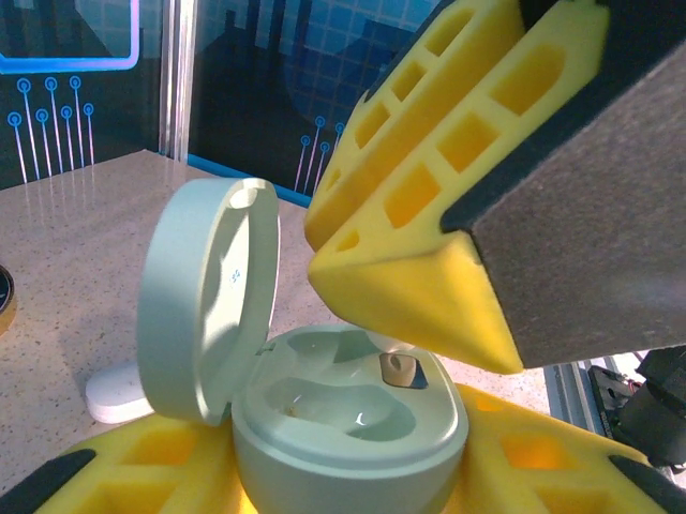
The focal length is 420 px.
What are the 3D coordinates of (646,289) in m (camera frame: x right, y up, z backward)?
(0.045, -0.005, -0.061)

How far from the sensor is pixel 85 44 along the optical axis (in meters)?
0.57

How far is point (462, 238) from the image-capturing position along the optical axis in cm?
5.3

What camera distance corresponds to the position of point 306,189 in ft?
2.51

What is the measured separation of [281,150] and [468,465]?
732 millimetres

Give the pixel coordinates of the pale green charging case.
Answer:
[345,423]

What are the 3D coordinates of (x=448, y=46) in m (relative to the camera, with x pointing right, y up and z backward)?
(0.020, 0.040, -0.078)

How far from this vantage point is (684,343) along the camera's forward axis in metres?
0.07

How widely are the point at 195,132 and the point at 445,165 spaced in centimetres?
81.6

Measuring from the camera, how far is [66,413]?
0.30 meters

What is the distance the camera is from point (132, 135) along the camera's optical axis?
0.71 m

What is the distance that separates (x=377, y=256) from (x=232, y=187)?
0.083 feet

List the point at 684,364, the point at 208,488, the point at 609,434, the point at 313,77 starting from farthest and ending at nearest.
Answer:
the point at 313,77
the point at 609,434
the point at 684,364
the point at 208,488

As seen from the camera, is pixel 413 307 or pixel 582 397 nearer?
pixel 413 307

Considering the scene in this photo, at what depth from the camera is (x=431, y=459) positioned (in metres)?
0.06

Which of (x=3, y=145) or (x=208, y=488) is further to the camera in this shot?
(x=3, y=145)

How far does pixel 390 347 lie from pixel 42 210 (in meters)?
0.58

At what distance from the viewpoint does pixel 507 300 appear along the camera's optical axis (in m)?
0.06
